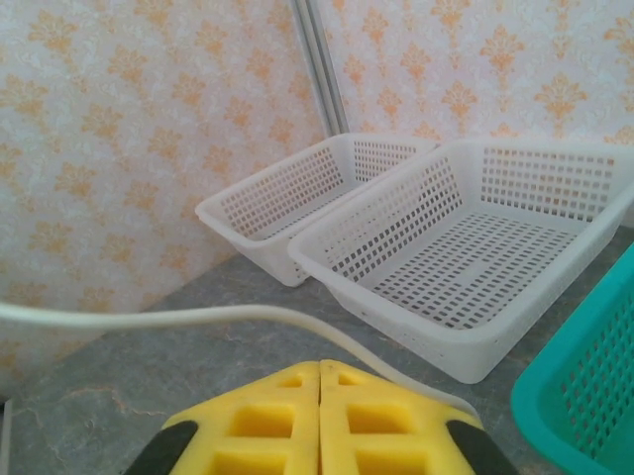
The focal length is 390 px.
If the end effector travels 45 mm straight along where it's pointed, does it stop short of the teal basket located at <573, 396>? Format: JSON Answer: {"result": true}
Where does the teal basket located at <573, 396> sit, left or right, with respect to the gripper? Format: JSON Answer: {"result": "right"}
